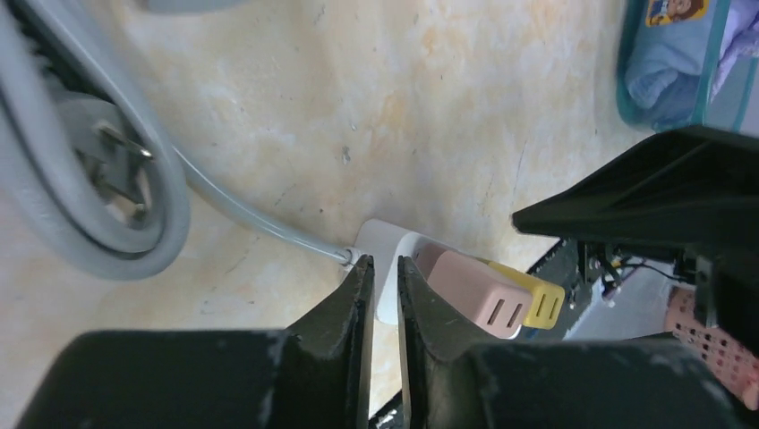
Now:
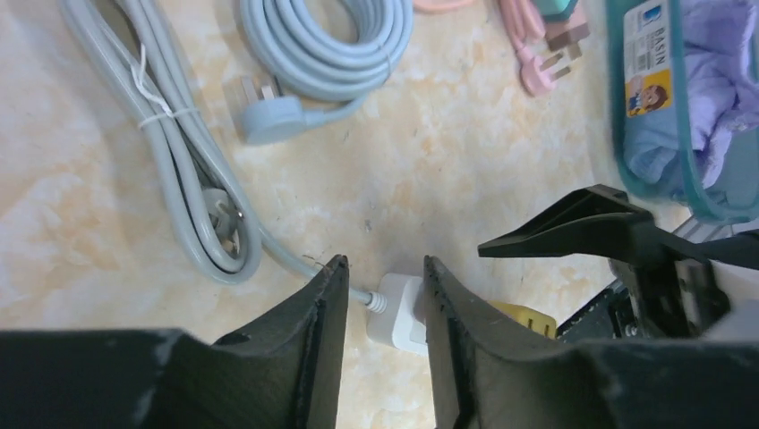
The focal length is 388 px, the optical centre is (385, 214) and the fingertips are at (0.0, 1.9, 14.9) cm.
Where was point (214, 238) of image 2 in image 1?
[91, 199]
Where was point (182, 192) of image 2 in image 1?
[9, 115]
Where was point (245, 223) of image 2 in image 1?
[157, 165]
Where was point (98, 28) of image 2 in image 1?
out of view
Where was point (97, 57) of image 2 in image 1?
out of view
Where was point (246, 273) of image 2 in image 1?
[168, 250]
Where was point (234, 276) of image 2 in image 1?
[142, 262]
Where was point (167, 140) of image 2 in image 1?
out of view
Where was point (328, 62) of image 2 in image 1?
out of view
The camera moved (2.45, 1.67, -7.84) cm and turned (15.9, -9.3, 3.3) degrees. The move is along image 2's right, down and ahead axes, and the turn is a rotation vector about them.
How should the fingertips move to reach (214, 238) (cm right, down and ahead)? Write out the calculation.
Match in image 1: (91, 199)
Lens distortion: small
With the camera's turn undone = (91, 199) rotated by (-15.9, 9.3, -3.3) degrees = (175, 319)
Parallax in y = 319 - 238 = 81 px
Pixels from centre = 319 - 214 = 105 px
Depth = (focal length * move down - pixels from centre * move ahead) / parallax = (388 * 1.67 - 105 * (-7.84)) / 81 = (647.96 - (-823.2)) / 81 = 1471.16 / 81 = 18.2 cm
Right of the camera = (x - centre x) * depth / focal length = (214 - 385) * 18.2 / 388 = -8.0 cm
Down from the camera = (y - centre y) * depth / focal length = (238 - 214) * 18.2 / 388 = 1.1 cm
Offset = (right, down, depth) - fingertips = (-8.0, 1.1, 18.2) - (0.0, 1.9, 14.9) = (-8.0, -0.8, 3.3) cm
Would closing now pinch that exact spot? no
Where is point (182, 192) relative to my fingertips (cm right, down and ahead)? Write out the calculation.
Match in image 1: (9, 115)
Lens distortion: small
With the camera's turn undone = (9, 115) rotated by (-15.9, 9.3, -3.3) degrees = (120, 247)
Parallax in x = 120 - 182 = -62 px
Pixels from centre = 120 - 385 = -265 px
Depth = (focal length * move right - pixels from centre * move ahead) / parallax = (388 * 2.45 - (-265) * (-7.84)) / (-62) = (950.6 - 2077.6) / (-62) = -1127 / (-62) = 18.2 cm
Right of the camera = (x - centre x) * depth / focal length = (182 - 385) * 18.2 / 388 = -9.5 cm
Down from the camera = (y - centre y) * depth / focal length = (192 - 214) * 18.2 / 388 = -1.0 cm
Offset = (right, down, depth) - fingertips = (-9.5, -1.0, 18.2) - (0.0, 1.9, 14.9) = (-9.5, -2.9, 3.3) cm
Would closing now pinch that exact spot? no
